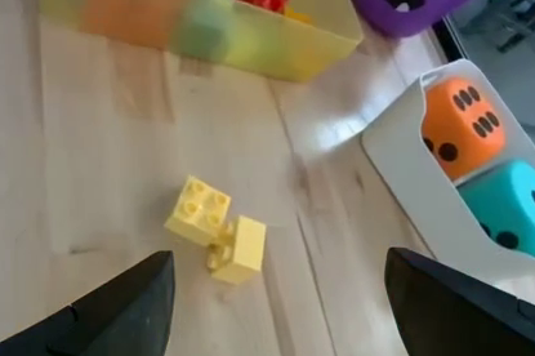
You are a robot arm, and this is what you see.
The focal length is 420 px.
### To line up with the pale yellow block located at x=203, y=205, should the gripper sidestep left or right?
Left

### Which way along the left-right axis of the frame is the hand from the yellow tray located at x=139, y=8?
Right

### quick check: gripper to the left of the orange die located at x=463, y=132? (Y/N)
Y

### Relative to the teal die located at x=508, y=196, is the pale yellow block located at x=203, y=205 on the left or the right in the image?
Left

